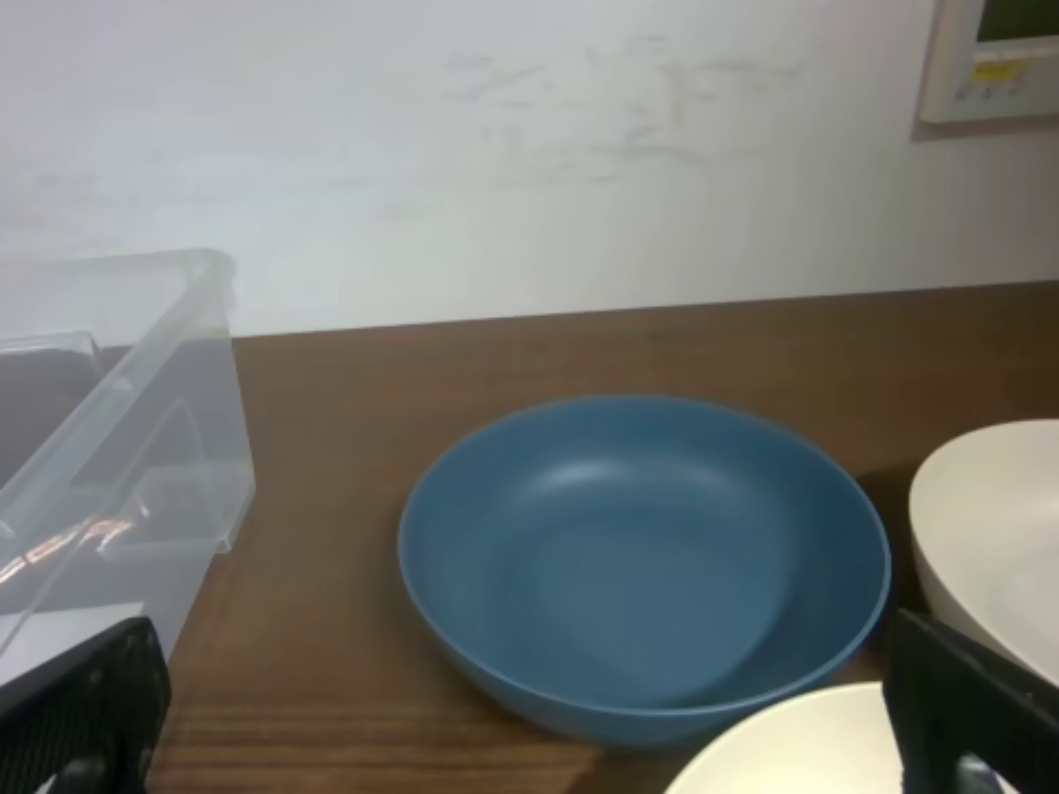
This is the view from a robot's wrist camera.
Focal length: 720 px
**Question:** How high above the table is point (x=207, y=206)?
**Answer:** 11.2 cm

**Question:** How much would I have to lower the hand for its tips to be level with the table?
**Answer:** 16.8 cm

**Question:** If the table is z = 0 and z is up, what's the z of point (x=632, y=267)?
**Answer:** 3.5 cm

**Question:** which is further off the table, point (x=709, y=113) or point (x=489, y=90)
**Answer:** Point (x=489, y=90)

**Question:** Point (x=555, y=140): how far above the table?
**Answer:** 14.2 cm

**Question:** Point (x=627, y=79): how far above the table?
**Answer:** 18.3 cm

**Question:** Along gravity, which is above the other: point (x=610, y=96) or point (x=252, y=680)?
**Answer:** Point (x=610, y=96)

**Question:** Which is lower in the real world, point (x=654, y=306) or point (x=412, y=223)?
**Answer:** Point (x=654, y=306)

